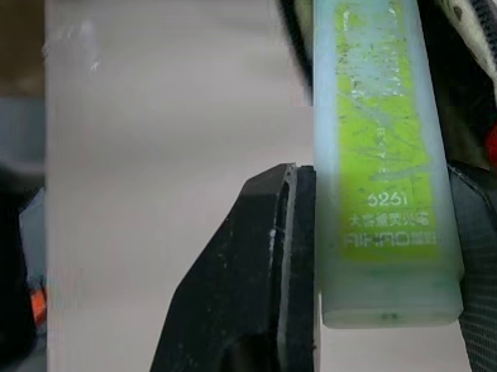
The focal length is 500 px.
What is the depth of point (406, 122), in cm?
9.3
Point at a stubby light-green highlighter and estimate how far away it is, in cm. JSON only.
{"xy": [387, 243], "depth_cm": 8.0}
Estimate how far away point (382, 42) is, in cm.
10.5
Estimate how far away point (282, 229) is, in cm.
7.1
